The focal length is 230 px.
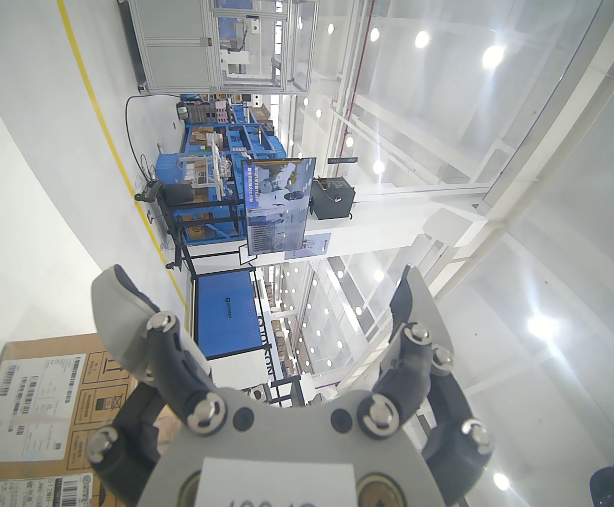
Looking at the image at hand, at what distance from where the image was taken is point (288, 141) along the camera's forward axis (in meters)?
5.983

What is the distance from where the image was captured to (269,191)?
2708 millimetres

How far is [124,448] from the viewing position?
0.203ft

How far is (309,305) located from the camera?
652.1 centimetres

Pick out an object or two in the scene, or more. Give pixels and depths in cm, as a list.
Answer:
- screen [277,207]: 290.1 cm

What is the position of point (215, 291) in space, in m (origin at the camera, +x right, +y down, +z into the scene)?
(-1.343, 0.573, 3.930)

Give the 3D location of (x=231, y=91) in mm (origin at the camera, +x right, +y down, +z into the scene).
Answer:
(-783, -2100, 2817)

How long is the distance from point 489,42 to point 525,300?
438.8cm

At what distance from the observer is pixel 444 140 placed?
4240mm

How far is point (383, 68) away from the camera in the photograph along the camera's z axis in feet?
13.713

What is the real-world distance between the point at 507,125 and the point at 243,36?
441.7cm

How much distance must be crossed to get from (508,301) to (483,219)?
1.642 metres

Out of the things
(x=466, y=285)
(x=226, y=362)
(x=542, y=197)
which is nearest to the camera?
(x=226, y=362)

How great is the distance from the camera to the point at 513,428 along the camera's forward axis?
3.374 m

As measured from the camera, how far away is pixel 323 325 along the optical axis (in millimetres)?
6465

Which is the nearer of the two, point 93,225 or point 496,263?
point 93,225

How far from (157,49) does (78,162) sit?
72.70 inches

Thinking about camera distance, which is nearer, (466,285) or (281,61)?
(281,61)
